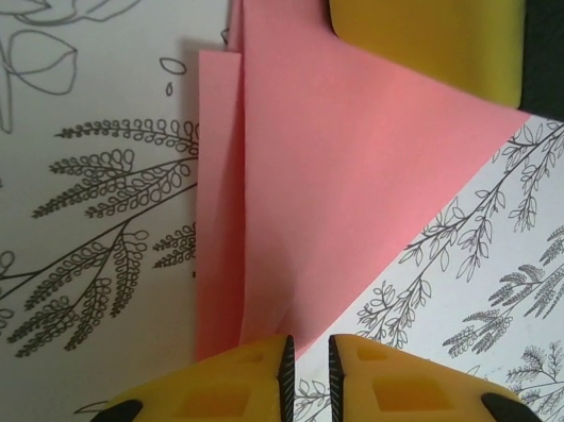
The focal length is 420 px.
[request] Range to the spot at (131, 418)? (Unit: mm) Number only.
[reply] 60
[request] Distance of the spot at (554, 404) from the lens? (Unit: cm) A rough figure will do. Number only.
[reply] 18
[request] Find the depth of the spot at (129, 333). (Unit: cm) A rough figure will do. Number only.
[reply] 8
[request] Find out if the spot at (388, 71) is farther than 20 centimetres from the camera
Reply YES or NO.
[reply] NO
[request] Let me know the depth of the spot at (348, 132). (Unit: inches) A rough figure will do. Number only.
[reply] 4
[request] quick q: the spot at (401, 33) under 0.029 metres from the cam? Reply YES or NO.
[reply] NO
